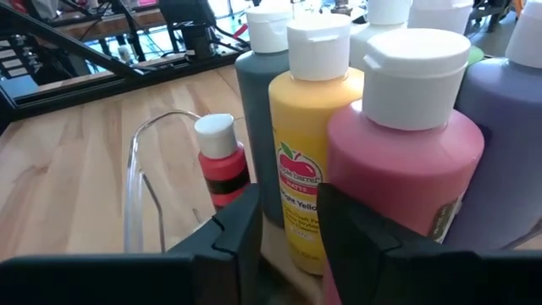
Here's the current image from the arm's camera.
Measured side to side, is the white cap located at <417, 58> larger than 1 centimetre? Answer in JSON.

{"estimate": true}

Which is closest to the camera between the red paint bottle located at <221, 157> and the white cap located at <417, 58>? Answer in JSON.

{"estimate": "white cap"}

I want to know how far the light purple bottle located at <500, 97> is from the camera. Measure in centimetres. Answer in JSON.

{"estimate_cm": 11}

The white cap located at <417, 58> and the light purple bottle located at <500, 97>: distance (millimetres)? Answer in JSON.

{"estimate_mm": 65}

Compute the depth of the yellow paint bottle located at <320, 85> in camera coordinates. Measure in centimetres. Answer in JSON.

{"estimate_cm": 11}

